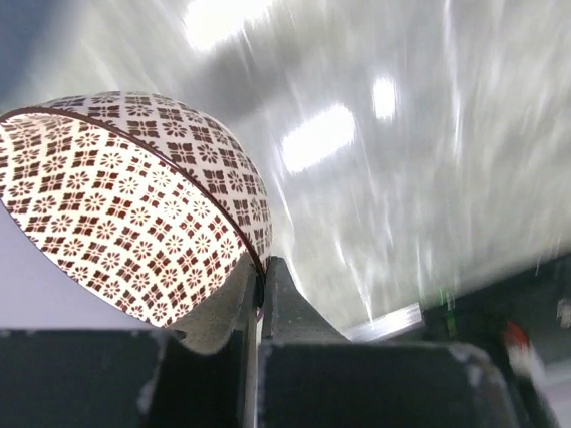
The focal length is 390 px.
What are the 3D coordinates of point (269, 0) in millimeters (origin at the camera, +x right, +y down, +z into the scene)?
(-10, -137, 252)

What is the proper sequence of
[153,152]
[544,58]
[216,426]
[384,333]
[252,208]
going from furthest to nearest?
1. [384,333]
2. [544,58]
3. [252,208]
4. [153,152]
5. [216,426]

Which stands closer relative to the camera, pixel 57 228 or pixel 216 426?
pixel 216 426

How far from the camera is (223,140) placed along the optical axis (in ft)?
0.44

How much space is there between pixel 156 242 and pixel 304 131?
0.472 feet

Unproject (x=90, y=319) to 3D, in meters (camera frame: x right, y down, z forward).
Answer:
(-0.195, 0.105, 0.388)

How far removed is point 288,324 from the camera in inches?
3.24

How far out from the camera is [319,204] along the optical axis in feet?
1.05

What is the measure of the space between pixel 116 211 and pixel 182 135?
0.09 meters

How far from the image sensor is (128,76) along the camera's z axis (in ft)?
0.93

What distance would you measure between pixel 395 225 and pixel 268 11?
0.19 meters

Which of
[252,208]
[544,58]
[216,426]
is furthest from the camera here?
[544,58]

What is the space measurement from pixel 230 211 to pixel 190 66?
0.653ft

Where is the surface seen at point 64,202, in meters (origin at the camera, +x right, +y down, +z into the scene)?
(-0.102, -0.005, 0.180)

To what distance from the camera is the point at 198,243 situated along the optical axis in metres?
0.20

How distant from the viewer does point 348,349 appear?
0.108 ft

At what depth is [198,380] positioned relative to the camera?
47mm

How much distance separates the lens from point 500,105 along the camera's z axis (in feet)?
0.88

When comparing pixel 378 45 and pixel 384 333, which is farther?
pixel 384 333

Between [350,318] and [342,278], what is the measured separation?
0.161ft

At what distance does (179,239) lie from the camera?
0.20 metres

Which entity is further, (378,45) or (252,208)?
(378,45)

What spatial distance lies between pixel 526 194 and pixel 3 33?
0.40 meters
